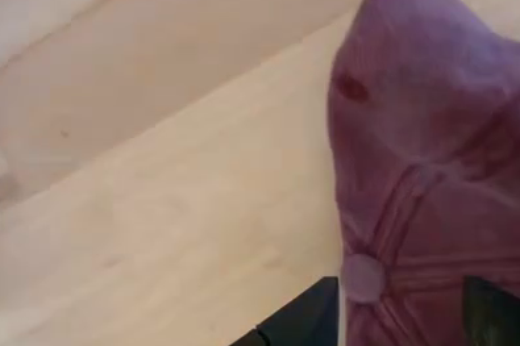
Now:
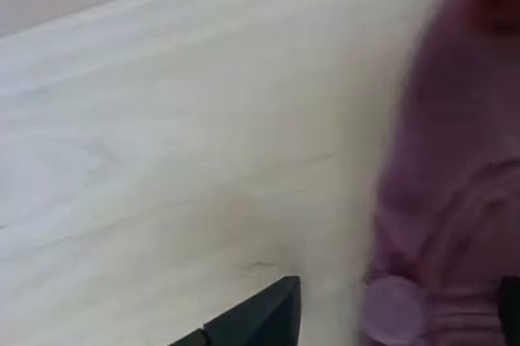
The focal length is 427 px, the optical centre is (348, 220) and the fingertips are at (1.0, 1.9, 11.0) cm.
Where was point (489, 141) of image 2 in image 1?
[396, 155]
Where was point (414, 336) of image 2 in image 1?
[377, 295]
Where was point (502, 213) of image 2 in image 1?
[425, 203]
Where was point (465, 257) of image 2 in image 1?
[407, 236]
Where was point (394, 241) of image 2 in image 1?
[355, 232]
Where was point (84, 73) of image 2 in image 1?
[163, 158]
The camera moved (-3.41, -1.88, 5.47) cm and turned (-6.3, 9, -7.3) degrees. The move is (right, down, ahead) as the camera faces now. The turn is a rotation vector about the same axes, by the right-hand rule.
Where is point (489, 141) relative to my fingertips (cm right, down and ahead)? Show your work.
Match in image 1: (396, 155)
Lens distortion: small
Without the rotation = (396, 155) rotated by (6.3, -9, 7.3) degrees = (340, 109)
Parallax in x = 340 − 489 = -149 px
Pixels from centre = 340 − 348 = -8 px
Depth = (focal length × move right − pixels from centre × move ahead) ÷ parallax = (427 × (-3.41) − (-8) × 5.47) ÷ (-149) = (-1456.07 − (-43.76)) ÷ (-149) = -1412.31 ÷ (-149) = 9.5 cm
Right of the camera = (x − centre x) × depth ÷ focal length = (489 − 348) × 9.5 ÷ 427 = 3.1 cm
Down from the camera = (y − centre y) × depth ÷ focal length = (141 − 220) × 9.5 ÷ 427 = -1.8 cm
From the fingertips = (right, down, depth) − fingertips = (3.1, -1.8, 9.5) − (1.0, 1.9, 11.0) = (2.1, -3.7, -1.5) cm
Would closing now pinch that exact spot? no
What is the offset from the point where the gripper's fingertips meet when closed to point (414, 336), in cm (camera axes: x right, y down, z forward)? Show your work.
Match in image 1: (377, 295)
Lens distortion: small
Without the rotation = (377, 295) rotated by (6.3, -9, 7.3) degrees = (303, 246)
Parallax in x = 303 − 414 = -111 px
Pixels from centre = 303 − 348 = -45 px
Depth = (focal length × move right − pixels from centre × move ahead) ÷ parallax = (427 × (-3.41) − (-45) × 5.47) ÷ (-111) = (-1456.07 − (-246.15)) ÷ (-111) = -1209.92 ÷ (-111) = 10.9 cm
Right of the camera = (x − centre x) × depth ÷ focal length = (414 − 348) × 10.9 ÷ 427 = 1.7 cm
Down from the camera = (y − centre y) × depth ÷ focal length = (336 − 220) × 10.9 ÷ 427 = 3.0 cm
From the fingertips = (right, down, depth) − fingertips = (1.7, 3.0, 10.9) − (1.0, 1.9, 11.0) = (0.7, 1.1, -0.1) cm
Would closing now pinch that exact spot? yes
